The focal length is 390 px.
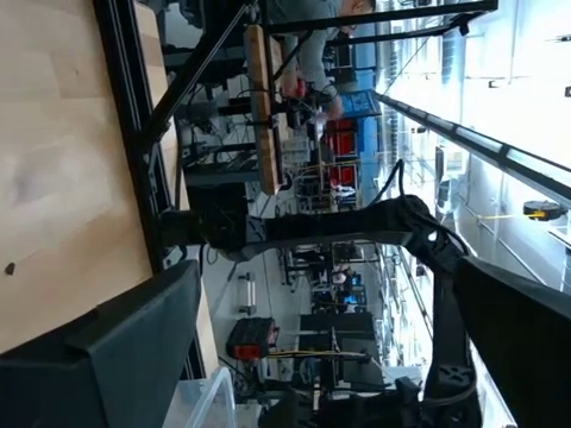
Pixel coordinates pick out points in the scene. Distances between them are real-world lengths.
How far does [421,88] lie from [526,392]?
202.99 inches

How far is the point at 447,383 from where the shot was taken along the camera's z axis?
18.16 inches

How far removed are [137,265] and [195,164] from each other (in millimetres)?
2032

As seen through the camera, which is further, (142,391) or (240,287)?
(240,287)

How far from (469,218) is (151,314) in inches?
198.58

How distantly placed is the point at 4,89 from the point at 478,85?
13.895 feet

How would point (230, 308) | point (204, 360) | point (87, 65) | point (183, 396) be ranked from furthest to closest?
point (230, 308) > point (204, 360) > point (87, 65) > point (183, 396)

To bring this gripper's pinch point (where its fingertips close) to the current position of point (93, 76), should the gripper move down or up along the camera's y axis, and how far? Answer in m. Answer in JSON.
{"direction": "up", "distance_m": 0.189}

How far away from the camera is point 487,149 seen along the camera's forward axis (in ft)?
10.089

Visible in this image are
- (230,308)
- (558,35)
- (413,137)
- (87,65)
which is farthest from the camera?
(413,137)

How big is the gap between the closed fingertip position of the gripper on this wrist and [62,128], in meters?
0.413

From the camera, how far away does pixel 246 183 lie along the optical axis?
2286 mm

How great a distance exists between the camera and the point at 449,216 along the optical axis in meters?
4.736

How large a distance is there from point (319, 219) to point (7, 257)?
37.7 cm

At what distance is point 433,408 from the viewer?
454 millimetres

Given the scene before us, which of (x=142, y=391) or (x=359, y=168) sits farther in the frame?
(x=359, y=168)

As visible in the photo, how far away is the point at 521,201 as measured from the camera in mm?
3608

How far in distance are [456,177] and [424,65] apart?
1380mm

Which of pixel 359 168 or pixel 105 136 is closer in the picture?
pixel 105 136

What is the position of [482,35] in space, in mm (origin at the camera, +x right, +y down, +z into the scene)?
(1939, -1762, 3749)

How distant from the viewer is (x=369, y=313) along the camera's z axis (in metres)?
4.465

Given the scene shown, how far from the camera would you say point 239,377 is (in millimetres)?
3683

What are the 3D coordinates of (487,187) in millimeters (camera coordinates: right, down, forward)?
(2169, -288, 4121)

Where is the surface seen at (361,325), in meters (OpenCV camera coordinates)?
(0.856, 1.260, 4.372)

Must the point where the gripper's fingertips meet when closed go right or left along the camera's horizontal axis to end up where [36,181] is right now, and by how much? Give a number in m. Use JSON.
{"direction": "left", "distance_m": 0.255}

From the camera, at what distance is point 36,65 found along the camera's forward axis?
0.385 m

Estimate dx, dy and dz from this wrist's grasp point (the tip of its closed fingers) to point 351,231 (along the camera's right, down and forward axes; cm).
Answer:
(8.4, 0.7, 44.4)
